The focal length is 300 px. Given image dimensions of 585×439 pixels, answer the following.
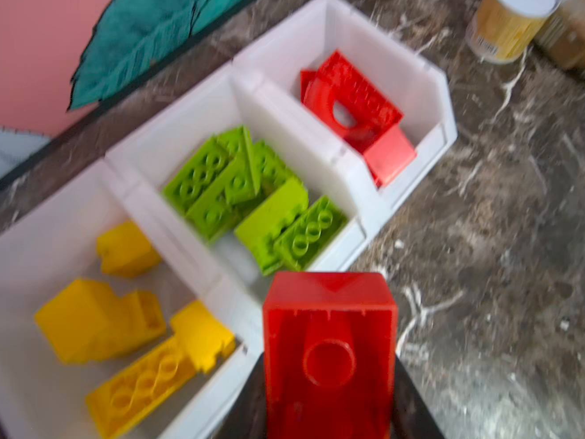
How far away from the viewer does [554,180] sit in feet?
0.925

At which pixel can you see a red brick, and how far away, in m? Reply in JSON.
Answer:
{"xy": [329, 345], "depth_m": 0.077}

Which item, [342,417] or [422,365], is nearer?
[342,417]

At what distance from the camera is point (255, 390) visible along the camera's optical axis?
0.080m

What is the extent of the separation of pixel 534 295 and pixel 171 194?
33.6 cm

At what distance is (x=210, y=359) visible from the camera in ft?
0.741

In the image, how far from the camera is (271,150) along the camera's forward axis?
0.295 meters

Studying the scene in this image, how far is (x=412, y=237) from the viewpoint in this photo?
0.278 m

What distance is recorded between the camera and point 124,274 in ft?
0.876

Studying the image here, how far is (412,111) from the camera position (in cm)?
28.2

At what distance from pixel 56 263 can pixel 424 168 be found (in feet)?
1.021

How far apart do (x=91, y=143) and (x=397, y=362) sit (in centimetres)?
35.9

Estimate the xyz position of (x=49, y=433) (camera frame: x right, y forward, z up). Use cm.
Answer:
(-13.2, 19.1, -11.0)

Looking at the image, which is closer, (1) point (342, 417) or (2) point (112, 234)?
(1) point (342, 417)

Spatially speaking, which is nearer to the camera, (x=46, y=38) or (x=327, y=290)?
(x=327, y=290)

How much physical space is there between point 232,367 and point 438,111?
26.1 cm

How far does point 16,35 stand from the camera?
0.286 metres

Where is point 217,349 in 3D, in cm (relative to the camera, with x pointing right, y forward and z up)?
(-5.1, 22.8, -8.5)
